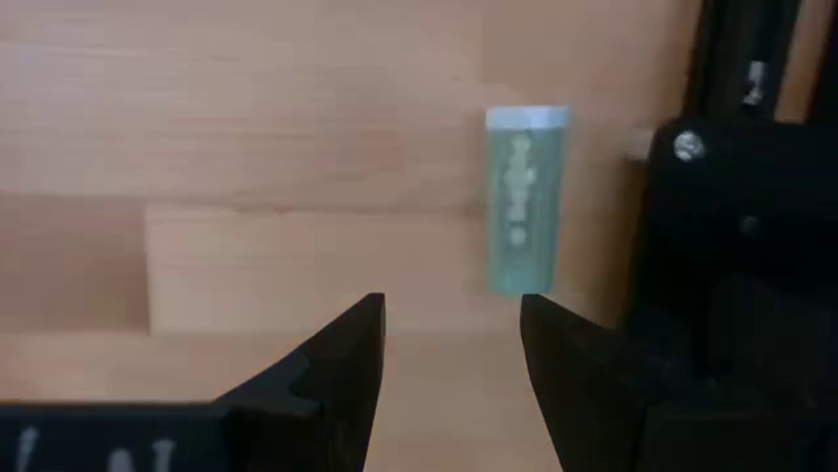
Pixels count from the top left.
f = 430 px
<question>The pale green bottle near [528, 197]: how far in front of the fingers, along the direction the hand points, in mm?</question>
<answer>45</answer>
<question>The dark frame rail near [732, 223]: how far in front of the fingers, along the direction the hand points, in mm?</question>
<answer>39</answer>
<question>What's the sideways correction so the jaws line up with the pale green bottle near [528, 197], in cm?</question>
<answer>3 to the right</answer>
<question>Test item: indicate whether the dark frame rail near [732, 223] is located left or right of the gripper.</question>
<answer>right</answer>
